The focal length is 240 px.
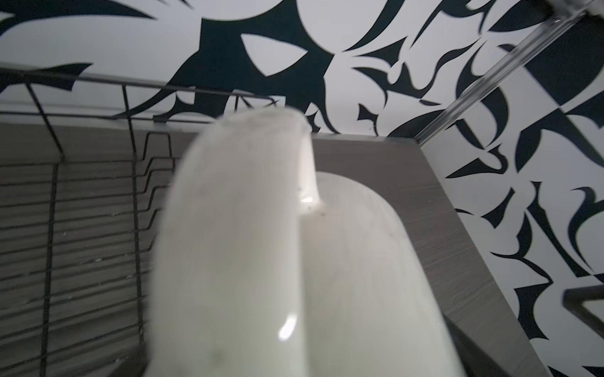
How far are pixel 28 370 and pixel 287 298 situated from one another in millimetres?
330

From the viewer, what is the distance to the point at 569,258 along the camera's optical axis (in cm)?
56.2

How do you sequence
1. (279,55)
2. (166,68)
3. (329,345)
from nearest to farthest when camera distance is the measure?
(329,345)
(166,68)
(279,55)

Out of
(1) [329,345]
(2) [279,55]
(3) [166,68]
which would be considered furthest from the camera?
(2) [279,55]

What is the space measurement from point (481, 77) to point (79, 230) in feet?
3.115

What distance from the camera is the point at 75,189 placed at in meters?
0.316

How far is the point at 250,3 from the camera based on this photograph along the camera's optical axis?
33.4 cm

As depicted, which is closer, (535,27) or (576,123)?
(576,123)

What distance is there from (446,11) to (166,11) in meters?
0.496

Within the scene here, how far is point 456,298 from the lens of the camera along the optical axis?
0.542m

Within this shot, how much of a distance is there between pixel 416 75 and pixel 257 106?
40.1 cm

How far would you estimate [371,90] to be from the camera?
576 mm

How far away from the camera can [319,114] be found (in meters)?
0.584

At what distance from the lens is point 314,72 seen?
1.548ft

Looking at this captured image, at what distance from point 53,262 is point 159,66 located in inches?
10.99

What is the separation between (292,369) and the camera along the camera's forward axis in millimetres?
63

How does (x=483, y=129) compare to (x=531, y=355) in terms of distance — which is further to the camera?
(x=483, y=129)

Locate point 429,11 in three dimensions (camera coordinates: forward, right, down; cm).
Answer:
(44.4, 24.2, -31.6)

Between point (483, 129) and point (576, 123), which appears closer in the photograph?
point (576, 123)

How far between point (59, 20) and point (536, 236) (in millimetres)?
996

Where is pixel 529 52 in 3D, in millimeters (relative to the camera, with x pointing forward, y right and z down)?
(592, 577, -323)

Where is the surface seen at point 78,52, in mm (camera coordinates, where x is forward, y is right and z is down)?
(313, -299, -171)

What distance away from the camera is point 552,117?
22.44 inches
